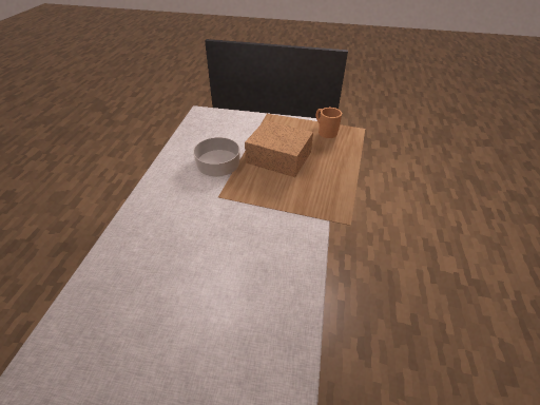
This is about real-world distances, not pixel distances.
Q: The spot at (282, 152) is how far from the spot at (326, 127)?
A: 10 in.
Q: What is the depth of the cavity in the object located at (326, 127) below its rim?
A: 3 in.
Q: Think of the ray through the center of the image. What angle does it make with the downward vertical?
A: 46°.
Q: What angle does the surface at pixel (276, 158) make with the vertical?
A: 0°.
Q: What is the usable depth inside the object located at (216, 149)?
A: 2 in.
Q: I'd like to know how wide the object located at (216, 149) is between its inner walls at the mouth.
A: 5 in.
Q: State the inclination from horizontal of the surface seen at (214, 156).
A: 1°.
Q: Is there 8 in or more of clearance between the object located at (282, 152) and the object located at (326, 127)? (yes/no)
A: No.
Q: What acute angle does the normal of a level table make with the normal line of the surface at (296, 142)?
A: 1°.
